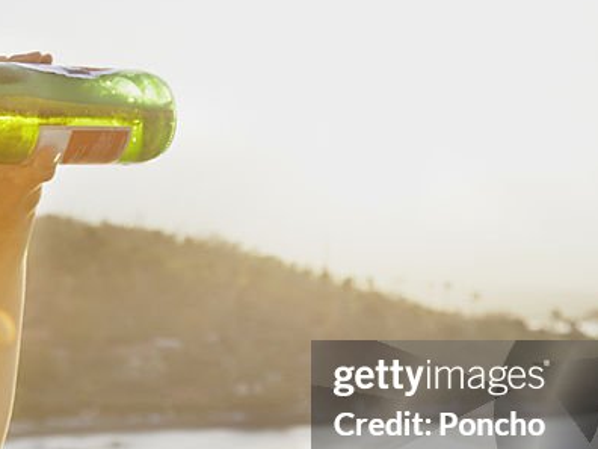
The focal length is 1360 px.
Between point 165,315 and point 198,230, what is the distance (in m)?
1.50

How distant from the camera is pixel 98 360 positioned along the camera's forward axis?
17.0m

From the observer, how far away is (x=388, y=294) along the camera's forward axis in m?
18.2

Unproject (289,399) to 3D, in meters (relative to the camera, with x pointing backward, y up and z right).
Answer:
(-18.84, -2.41, -0.14)

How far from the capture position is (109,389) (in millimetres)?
15899

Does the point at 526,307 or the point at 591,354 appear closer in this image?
the point at 591,354

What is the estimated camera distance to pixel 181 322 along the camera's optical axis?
19.7 metres

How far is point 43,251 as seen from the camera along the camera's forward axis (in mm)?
18858

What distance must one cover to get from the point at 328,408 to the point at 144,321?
13415 mm

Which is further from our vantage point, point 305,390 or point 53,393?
point 305,390

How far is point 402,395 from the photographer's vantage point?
674 cm

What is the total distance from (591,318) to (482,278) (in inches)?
412

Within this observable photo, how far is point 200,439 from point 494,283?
348 cm

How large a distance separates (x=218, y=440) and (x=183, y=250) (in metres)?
6.44

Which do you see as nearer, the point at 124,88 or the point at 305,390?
the point at 124,88

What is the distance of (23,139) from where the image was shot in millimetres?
1810

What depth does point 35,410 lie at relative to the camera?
14994 mm

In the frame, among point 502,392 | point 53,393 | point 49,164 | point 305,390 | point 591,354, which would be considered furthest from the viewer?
point 305,390

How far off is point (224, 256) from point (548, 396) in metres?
13.6

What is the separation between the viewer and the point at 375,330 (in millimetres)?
18571

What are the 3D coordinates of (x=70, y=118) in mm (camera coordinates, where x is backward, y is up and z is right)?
(-1885, 148, -319)

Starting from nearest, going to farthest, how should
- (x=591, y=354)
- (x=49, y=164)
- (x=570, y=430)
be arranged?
(x=49, y=164)
(x=591, y=354)
(x=570, y=430)

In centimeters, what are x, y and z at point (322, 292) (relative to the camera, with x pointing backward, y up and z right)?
(-2020, -100, 34)
